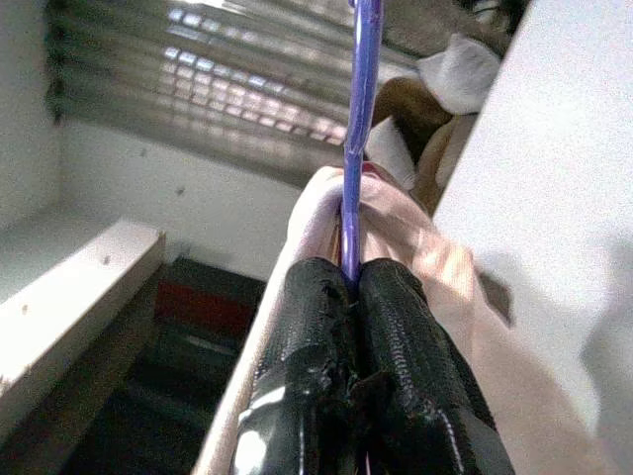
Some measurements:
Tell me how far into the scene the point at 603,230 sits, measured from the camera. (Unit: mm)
251

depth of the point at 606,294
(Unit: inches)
9.2

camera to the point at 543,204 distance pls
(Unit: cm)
32.4

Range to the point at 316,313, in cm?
6.8

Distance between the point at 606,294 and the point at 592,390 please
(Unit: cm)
5.5

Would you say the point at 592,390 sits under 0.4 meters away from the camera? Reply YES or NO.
YES

